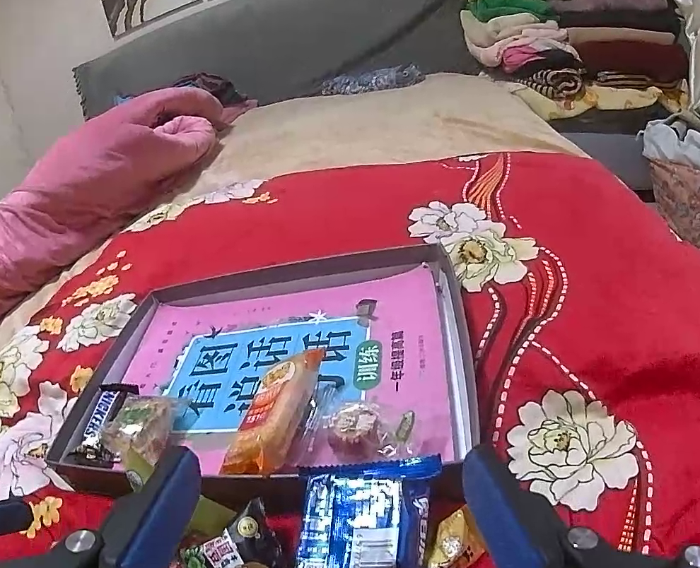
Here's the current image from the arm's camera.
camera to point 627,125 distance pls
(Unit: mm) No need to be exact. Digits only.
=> 1285
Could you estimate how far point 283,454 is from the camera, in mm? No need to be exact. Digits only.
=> 220
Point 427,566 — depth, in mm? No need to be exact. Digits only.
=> 165
